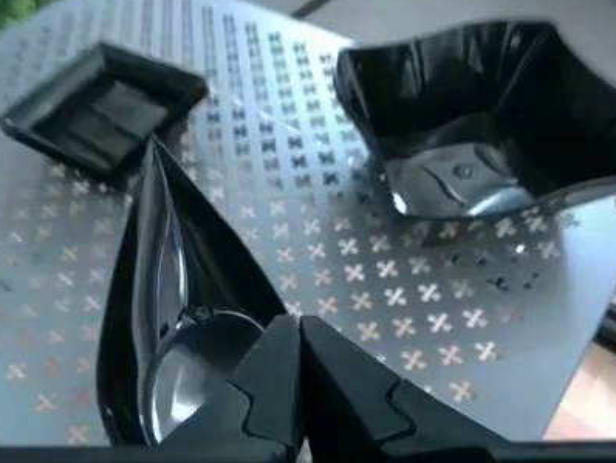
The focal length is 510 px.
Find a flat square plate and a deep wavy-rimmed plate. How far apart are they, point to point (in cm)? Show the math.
Flat square plate: at (102, 107), depth: about 21.8 cm
Deep wavy-rimmed plate: at (496, 113), depth: about 20.0 cm
Offset in the image plane: about 16.2 cm
Depth offset = 21.8 - 20.0 = 1.8 cm
Total distance = sqrt(offset in the image plane^2 + depth offset^2) = sqrt(16.2^2 + 1.8^2) = 16.3 cm
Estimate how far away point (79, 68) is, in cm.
22.0
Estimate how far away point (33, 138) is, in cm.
19.9
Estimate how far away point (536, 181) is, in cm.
18.6
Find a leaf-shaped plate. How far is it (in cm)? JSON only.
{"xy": [161, 316], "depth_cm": 13.3}
